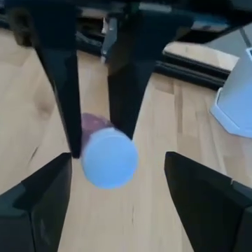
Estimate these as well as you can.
width (the cap at <108, 159>)	1.0 inches
the cap at <108, 159> depth	4.0 inches
